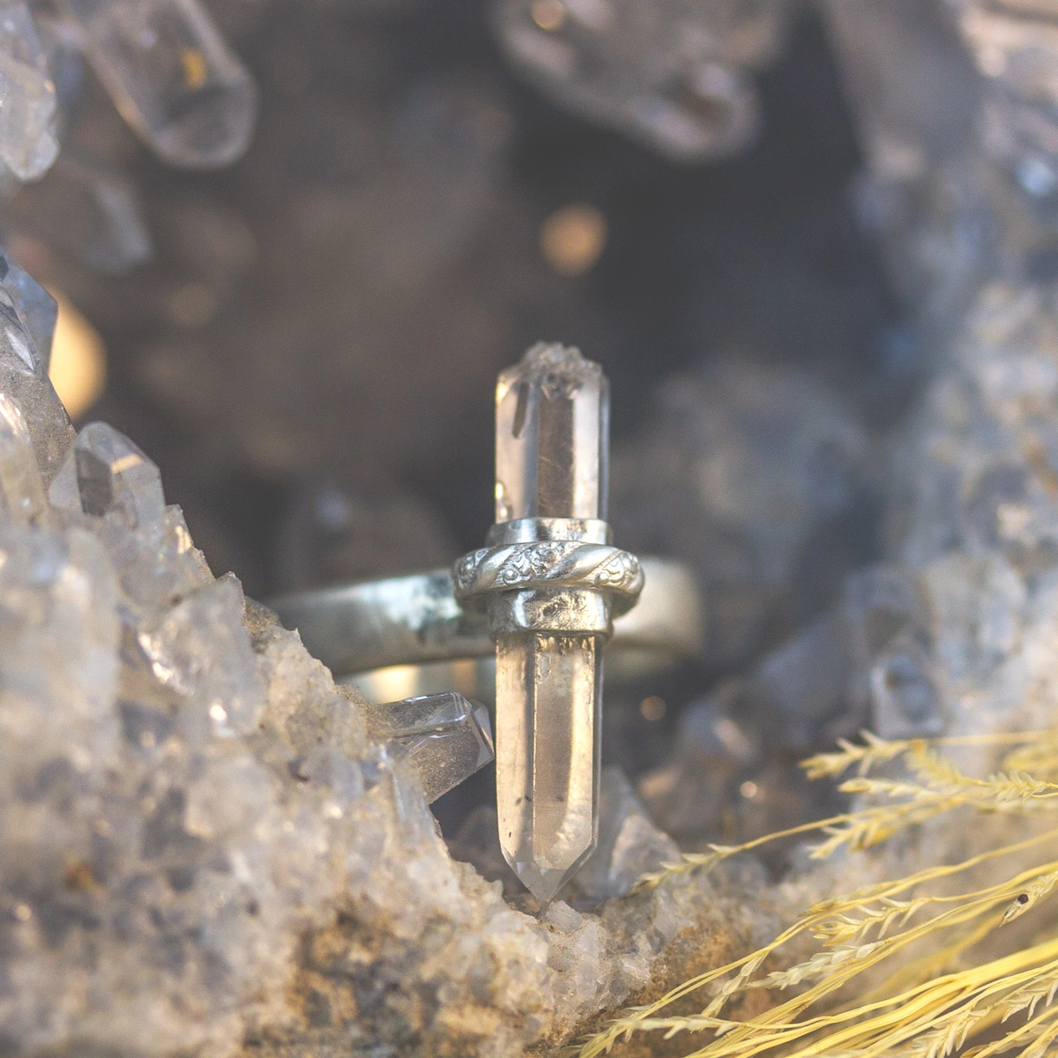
For the log: distance between the raw quartz crystal at column 547, row 660 and the silver ring at column 462, row 638 in cm?
Approx. 0.9 centimeters

Check whether the distance from the camera to the raw quartz crystal at column 547, row 660 is below 4 centimeters. Write 1 for yes and 0 for no.
0

Which one is more in the foreground, pixel column 208, row 239 or the silver ring?
The silver ring

How far is pixel column 811, row 534 to pixel column 372, row 788 in cm?
Approx. 5.4 centimeters

Is pixel column 72, row 767 farther from the camera than pixel column 811, row 534, or is it the other way around?
Pixel column 811, row 534

pixel column 372, row 788 further than 10 centimeters from cam
Write 1 for yes and 0 for no.
0

In the actual world, pixel column 72, row 767 is how far from pixel column 208, row 239 in cm?
Approx. 6.7 centimeters

